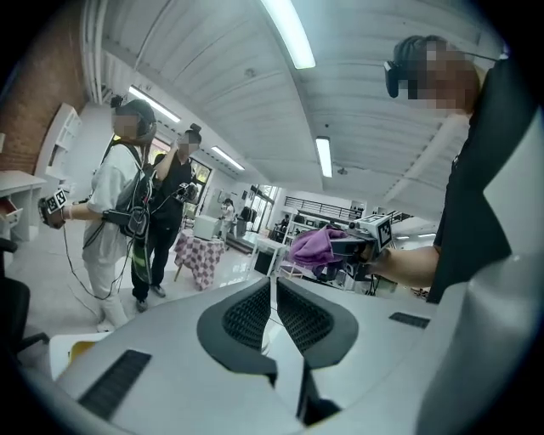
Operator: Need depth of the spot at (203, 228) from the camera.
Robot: 159.6 centimeters.
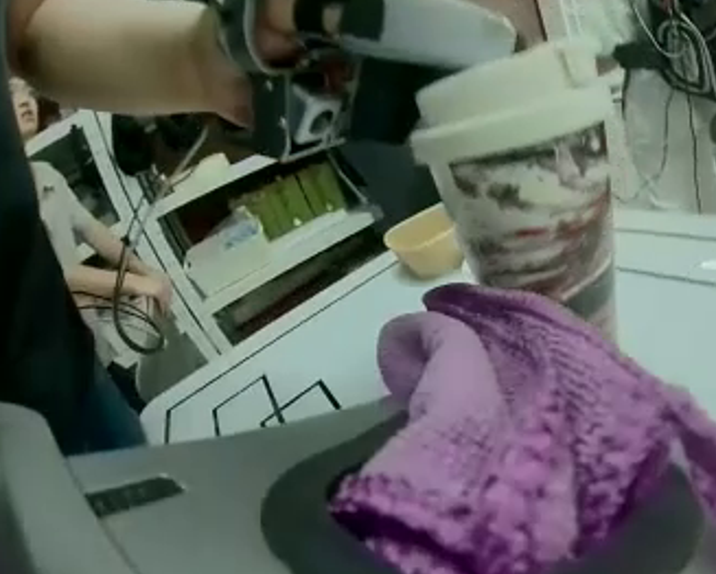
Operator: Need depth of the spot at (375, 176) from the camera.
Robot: 155.3 centimeters.
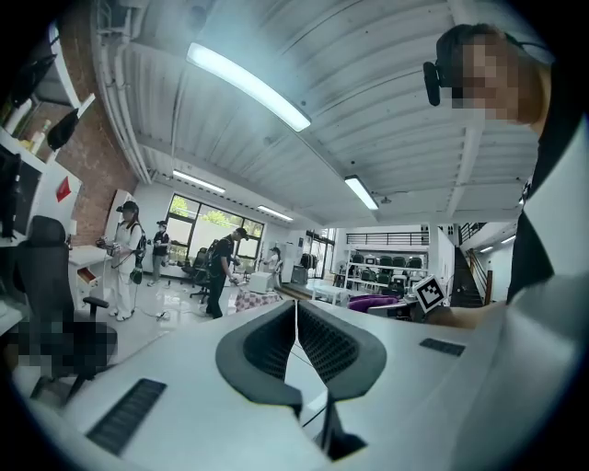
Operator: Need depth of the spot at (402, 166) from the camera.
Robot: 185.7 centimeters.
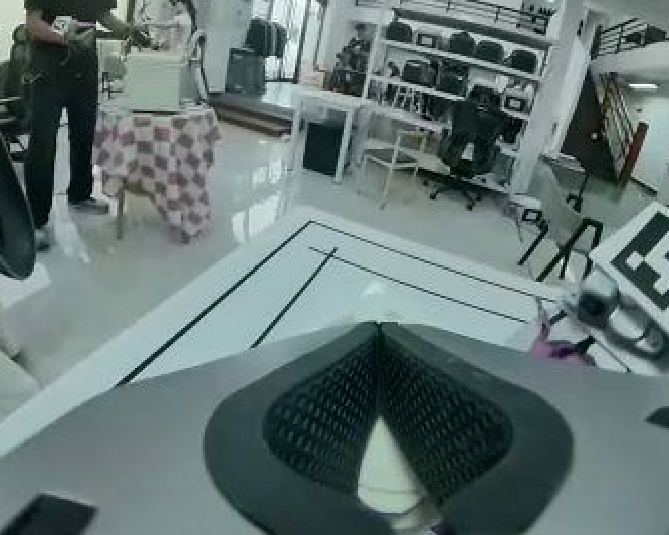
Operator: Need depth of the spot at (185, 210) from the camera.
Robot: 162.4 centimeters.
